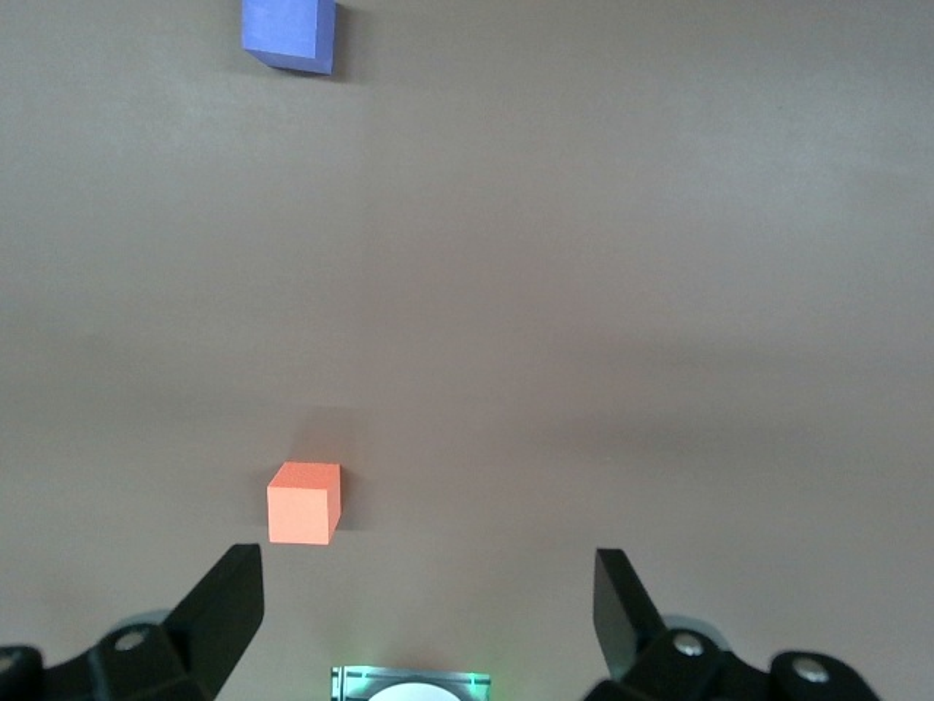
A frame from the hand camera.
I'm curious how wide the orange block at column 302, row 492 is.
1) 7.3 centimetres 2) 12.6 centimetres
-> 1) 7.3 centimetres
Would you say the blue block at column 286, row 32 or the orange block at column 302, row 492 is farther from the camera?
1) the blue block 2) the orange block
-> 2) the orange block
